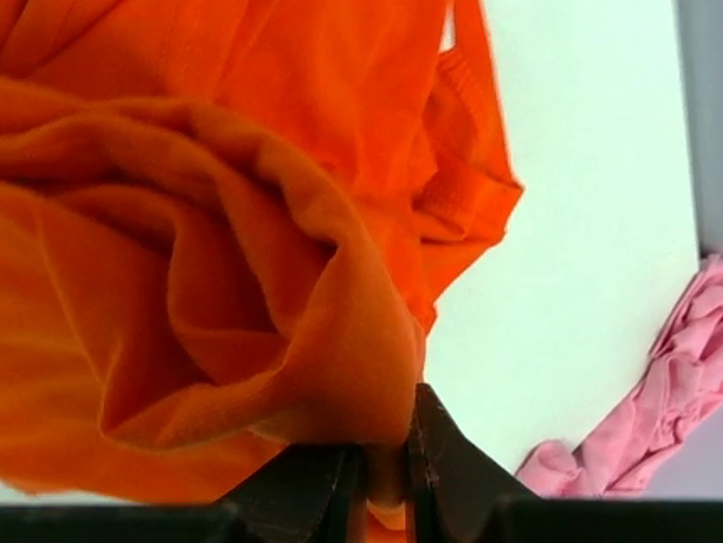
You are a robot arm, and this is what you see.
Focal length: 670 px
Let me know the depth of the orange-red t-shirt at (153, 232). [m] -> 0.168 metres.
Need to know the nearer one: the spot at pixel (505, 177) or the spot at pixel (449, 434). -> The spot at pixel (449, 434).
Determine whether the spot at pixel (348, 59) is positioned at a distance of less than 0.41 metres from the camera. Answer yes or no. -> Yes.
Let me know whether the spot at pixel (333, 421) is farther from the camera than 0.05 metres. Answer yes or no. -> Yes.
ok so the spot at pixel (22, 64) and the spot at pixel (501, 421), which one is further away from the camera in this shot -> The spot at pixel (501, 421).
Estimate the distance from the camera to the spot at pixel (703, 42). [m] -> 0.371 metres.
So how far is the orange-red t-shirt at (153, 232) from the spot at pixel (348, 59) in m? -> 0.097 metres.
